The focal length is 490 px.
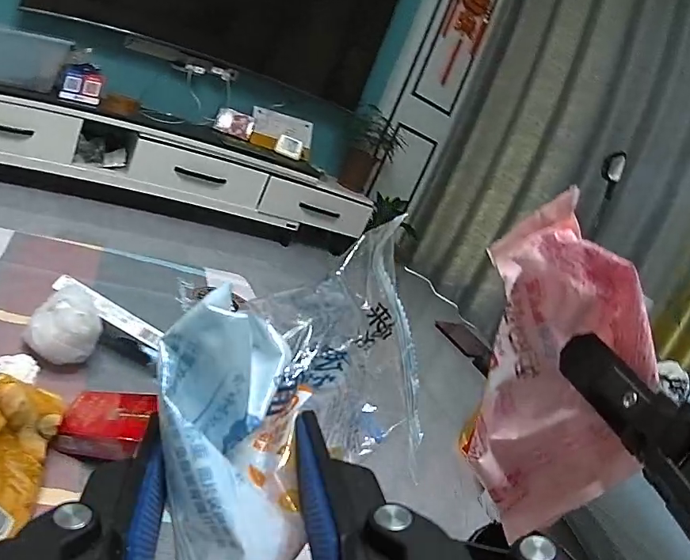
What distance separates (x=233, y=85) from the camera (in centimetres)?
211.9

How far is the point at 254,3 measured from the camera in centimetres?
196.0

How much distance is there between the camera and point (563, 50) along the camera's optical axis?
2321 millimetres

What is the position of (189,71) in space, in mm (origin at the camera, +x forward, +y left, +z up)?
(1988, 660, 961)

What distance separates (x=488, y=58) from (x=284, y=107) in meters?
1.344

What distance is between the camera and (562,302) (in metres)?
0.160

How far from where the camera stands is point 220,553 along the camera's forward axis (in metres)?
0.094

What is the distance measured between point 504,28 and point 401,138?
1007 millimetres

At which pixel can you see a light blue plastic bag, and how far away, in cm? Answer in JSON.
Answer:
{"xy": [225, 429], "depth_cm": 10.6}

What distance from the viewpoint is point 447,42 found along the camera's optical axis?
2.546 m

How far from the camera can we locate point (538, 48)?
8.066ft

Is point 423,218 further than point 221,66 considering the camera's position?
Yes

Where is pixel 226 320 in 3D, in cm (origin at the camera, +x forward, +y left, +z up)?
(11.2, 2.8, -1.0)

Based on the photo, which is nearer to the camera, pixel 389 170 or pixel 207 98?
pixel 207 98

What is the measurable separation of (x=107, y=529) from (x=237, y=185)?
2.108 m

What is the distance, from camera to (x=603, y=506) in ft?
2.350

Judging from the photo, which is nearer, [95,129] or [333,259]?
[95,129]

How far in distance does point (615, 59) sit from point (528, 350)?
2.604 metres
